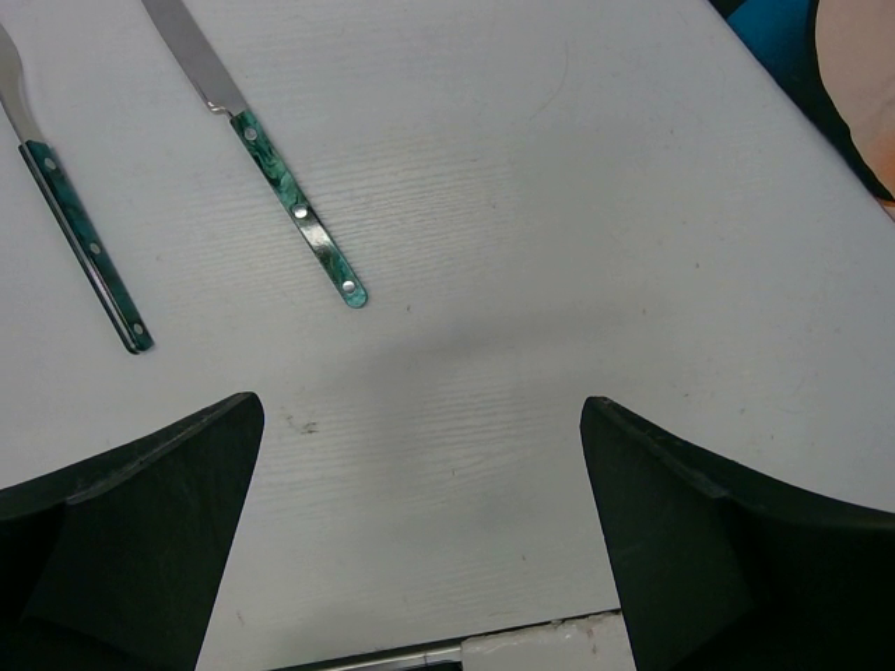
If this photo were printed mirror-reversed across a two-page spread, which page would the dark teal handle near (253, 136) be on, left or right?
right
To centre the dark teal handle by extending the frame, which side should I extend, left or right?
left
